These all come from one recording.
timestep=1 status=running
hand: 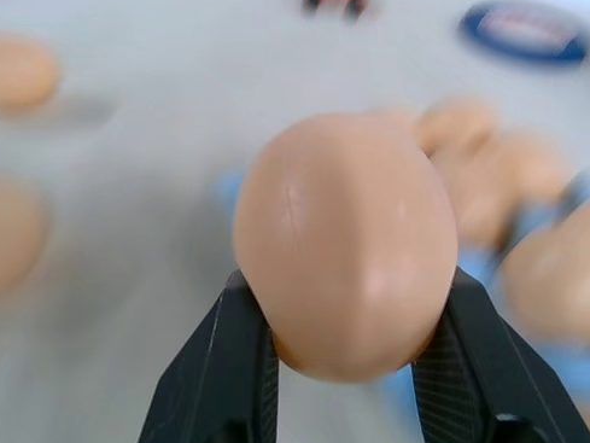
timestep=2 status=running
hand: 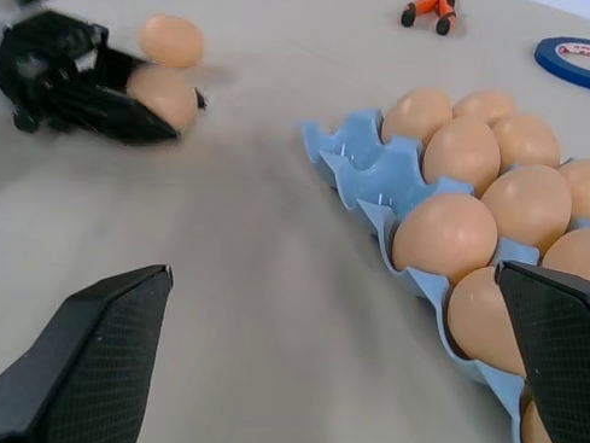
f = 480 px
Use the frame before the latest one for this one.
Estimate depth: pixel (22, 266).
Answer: About 18.2 cm
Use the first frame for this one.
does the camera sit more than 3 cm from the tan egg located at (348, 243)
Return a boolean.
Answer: True
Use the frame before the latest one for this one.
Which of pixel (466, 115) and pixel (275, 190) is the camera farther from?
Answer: Pixel (466, 115)
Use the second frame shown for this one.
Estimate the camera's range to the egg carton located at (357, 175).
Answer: About 26.4 cm
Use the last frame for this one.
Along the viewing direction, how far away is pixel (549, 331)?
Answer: About 8.0 cm
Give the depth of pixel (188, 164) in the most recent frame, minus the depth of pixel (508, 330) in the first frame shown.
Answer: 23.2 cm
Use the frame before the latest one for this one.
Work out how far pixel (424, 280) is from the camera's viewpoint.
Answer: About 6.6 cm
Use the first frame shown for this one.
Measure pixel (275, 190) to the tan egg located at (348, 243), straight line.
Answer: About 1.5 cm
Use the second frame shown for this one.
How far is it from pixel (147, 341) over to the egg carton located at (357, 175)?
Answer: About 19.2 cm
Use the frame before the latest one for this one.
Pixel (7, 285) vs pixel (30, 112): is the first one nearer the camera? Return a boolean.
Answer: True
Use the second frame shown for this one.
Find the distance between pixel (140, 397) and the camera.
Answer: About 8.3 cm
